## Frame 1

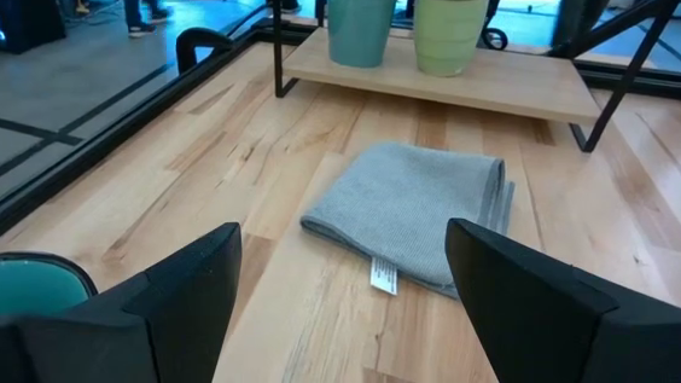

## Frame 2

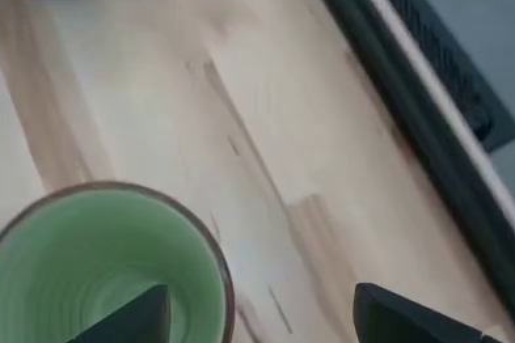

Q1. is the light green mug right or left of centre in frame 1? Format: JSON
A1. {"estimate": "right"}

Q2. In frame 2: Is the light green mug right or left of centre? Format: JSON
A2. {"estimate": "left"}

